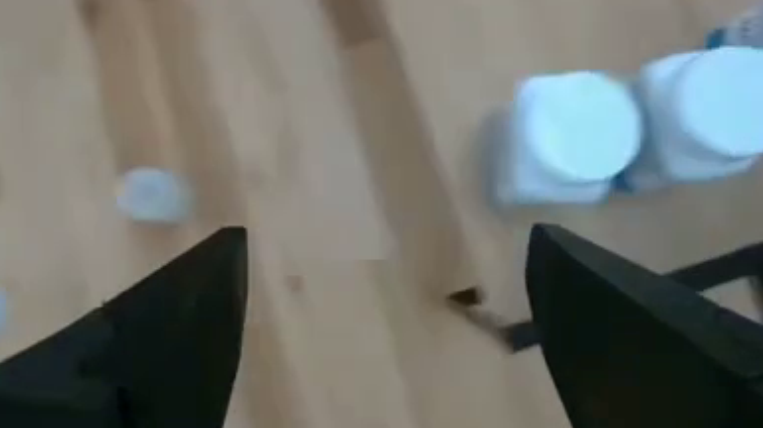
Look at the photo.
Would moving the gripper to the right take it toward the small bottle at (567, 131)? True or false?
true

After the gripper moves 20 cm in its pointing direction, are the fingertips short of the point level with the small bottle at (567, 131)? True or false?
false

